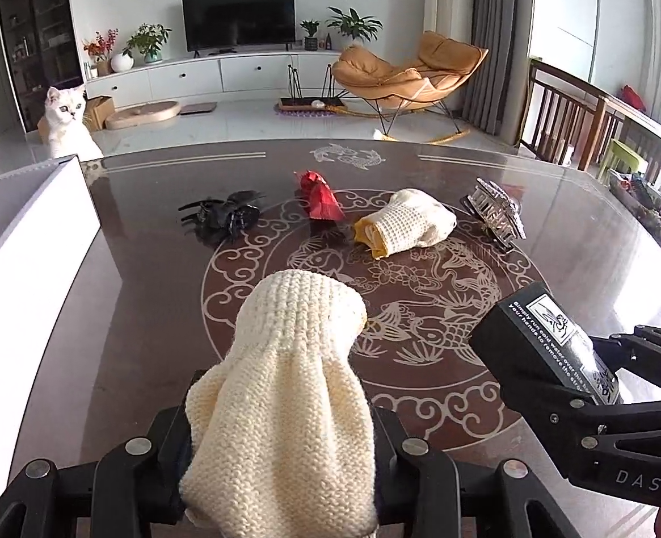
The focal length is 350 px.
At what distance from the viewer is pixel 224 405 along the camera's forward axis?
81 mm

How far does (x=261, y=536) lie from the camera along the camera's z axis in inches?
2.26

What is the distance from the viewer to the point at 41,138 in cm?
196.8

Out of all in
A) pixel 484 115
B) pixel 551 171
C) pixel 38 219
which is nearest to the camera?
pixel 38 219

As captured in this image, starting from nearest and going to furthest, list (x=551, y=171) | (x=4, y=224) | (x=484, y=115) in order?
(x=4, y=224), (x=551, y=171), (x=484, y=115)

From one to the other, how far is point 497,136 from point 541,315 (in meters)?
2.59

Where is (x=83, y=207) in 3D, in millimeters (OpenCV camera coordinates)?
(-266, -73, 308)

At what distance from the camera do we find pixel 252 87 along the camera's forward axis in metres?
2.38

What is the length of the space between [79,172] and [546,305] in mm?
429

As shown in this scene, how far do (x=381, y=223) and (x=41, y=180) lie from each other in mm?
363

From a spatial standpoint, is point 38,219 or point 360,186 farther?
point 360,186

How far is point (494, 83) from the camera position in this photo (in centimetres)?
203.7

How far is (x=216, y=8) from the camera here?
6.697ft

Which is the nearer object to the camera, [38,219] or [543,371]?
[543,371]

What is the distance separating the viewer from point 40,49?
68.51 inches

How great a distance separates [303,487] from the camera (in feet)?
0.21

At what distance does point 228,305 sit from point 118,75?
287.2cm

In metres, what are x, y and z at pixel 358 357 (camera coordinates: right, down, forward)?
(0.022, 0.065, 0.254)

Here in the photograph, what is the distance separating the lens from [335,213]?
361 mm

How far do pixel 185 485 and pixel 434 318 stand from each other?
0.843 ft

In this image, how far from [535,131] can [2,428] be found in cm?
266.7

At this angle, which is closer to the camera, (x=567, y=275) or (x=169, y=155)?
(x=567, y=275)

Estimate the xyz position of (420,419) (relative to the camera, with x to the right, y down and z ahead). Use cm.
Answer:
(6.5, 10.1, 21.9)
